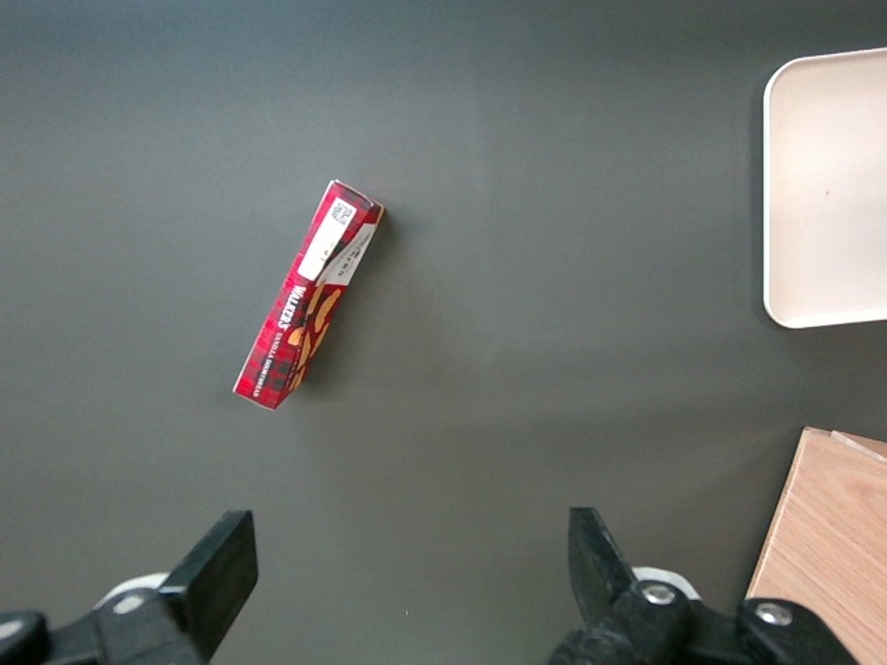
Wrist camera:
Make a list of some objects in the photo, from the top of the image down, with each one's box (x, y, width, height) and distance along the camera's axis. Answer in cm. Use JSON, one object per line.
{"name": "white plastic tray", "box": [764, 48, 123, 280], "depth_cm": 53.2}
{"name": "red cookie box", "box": [234, 180, 150, 229], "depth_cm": 45.4}

